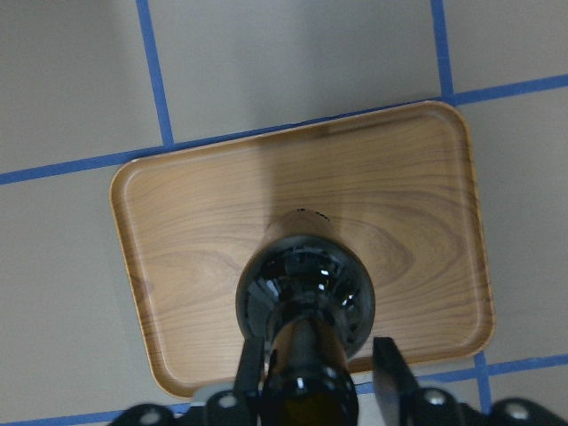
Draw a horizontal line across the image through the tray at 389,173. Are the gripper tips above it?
no

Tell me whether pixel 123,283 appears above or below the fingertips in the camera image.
above

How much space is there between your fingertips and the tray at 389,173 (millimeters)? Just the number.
225

